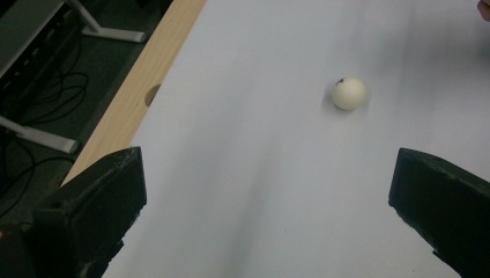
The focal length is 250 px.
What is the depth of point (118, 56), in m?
1.57
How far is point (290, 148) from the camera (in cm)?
32.2
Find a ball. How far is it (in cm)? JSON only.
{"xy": [349, 93], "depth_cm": 29.8}
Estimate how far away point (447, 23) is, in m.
0.35
